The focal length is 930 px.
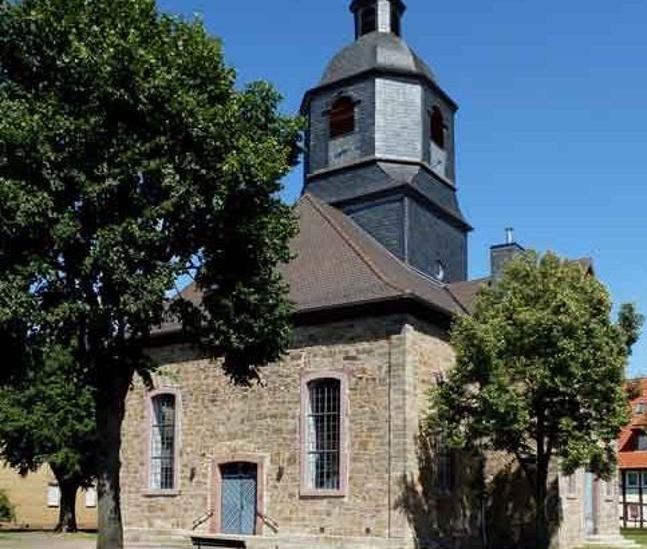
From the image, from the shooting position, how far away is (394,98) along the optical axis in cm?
2986

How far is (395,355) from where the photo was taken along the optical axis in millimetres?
23527

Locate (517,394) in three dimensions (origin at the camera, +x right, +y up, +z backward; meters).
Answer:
(4.70, -2.90, -22.45)

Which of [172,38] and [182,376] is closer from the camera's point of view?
[172,38]

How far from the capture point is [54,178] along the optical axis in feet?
48.2

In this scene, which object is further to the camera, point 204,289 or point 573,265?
point 573,265

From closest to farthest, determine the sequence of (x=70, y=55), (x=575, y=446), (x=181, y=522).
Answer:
(x=70, y=55)
(x=575, y=446)
(x=181, y=522)

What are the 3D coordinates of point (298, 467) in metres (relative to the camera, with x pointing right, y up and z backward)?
(-0.68, -5.18, -24.76)

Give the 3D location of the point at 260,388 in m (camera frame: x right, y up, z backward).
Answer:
(-1.78, -3.23, -26.16)

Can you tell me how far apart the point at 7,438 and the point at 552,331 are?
71.8ft

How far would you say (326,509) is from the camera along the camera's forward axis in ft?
78.2

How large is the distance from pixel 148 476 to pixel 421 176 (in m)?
12.7

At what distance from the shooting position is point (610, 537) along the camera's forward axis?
32489 millimetres

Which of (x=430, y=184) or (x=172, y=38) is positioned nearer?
(x=172, y=38)

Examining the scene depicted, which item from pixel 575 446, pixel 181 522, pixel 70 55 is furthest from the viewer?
pixel 181 522

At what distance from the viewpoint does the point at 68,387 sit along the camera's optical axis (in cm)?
3442

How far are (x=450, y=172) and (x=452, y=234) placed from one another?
219 centimetres

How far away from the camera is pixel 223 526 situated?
86.3 ft

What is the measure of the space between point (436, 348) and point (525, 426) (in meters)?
3.60

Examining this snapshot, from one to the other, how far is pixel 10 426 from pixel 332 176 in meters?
15.3

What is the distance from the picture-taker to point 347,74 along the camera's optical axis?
3034 centimetres

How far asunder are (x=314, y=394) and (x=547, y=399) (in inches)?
243

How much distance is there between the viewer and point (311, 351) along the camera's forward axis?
25.2 m
